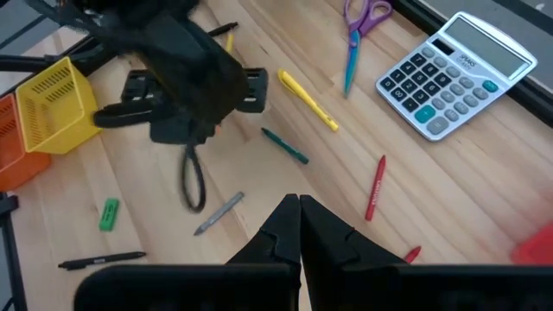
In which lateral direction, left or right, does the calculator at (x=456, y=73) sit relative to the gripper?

right

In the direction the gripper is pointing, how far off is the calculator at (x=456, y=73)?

0.278 m

